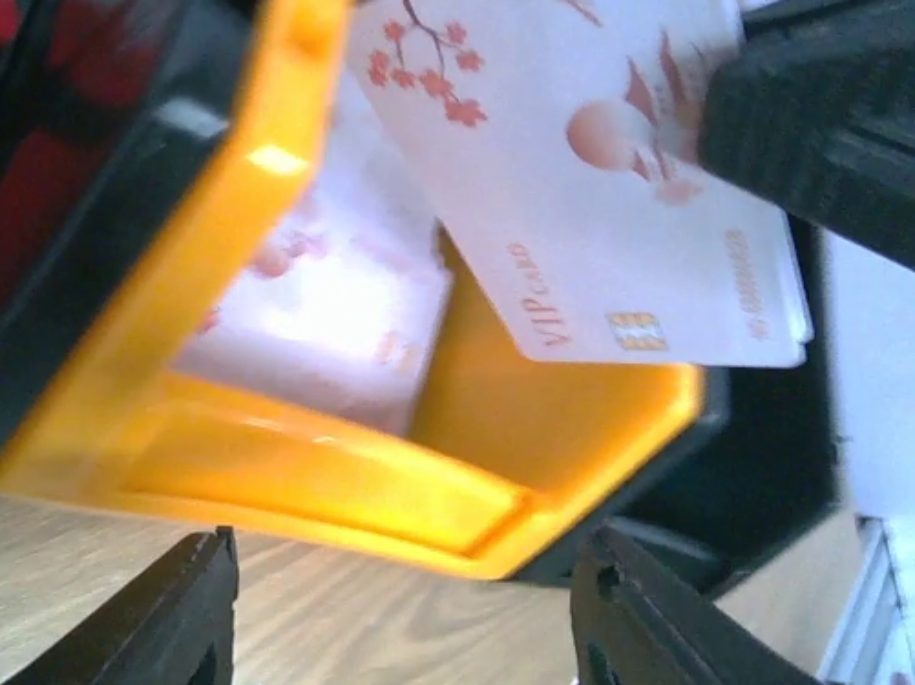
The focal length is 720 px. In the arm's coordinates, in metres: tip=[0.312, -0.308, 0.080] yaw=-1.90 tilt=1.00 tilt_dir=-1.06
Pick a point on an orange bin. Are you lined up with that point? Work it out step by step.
Orange bin: pixel (519, 446)
Where the gripper would land if lowered vertically: (145, 547)
Gap right in the image: about 0.070 m
Gap up in the image: about 0.021 m
Image right, in the arm's axes = (cos(yaw), sin(yaw)) = (cos(-1.90), sin(-1.90)) = (-0.323, -0.946)
Image up, in the arm's axes = (-sin(yaw), cos(yaw)) = (0.946, -0.323)
Move = gap right * image right + gap up * image up = 0.070 * (-0.323, -0.946) + 0.021 * (0.946, -0.323) = (-0.003, -0.073) m
Target = tip + move = (0.312, -0.308) + (-0.003, -0.073) = (0.309, -0.381) m
Distance to move = sqrt((-0.003)^2 + (-0.073)^2) = 0.073 m
Lined up (within 0.02 m)? 0.073 >= 0.02, so no
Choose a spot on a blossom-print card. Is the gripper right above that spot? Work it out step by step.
Blossom-print card: pixel (536, 77)
Where the gripper would land if lowered vertically: (145, 547)
Gap right in the image: about 0.008 m
Gap up in the image: about 0.068 m
Image right, in the arm's axes = (cos(yaw), sin(yaw)) = (cos(-1.90), sin(-1.90)) = (-0.323, -0.946)
Image up, in the arm's axes = (-sin(yaw), cos(yaw)) = (0.946, -0.323)
Move = gap right * image right + gap up * image up = 0.008 * (-0.323, -0.946) + 0.068 * (0.946, -0.323) = (0.062, -0.030) m
Target = tip + move = (0.312, -0.308) + (0.062, -0.030) = (0.374, -0.338) m
Distance to move = sqrt(0.062^2 + (-0.030)^2) = 0.069 m
Lined up (within 0.02 m)? 0.069 >= 0.02, so no
